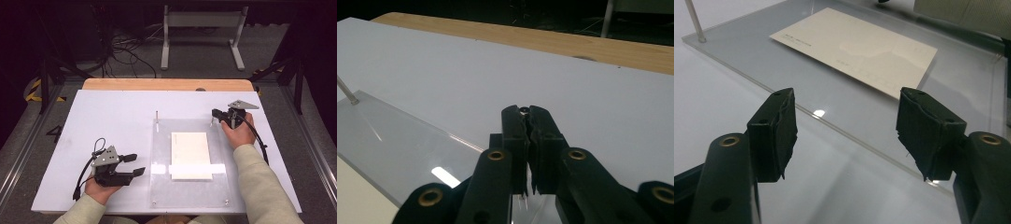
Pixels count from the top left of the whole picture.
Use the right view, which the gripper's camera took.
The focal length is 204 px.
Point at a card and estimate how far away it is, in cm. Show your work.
Position in the image: (856, 44)
Edge pixels: (804, 19), (923, 77)
Span in pixels = sqrt((923 - 804)**2 + (77 - 19)**2) = 132 px
True span ~ 18.7 cm
Depth = focal length * true span / span in pixels = 204 * 18.7 / 132 = 28.9 cm
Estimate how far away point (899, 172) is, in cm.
16.0
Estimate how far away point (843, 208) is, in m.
0.137
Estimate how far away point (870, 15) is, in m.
0.350
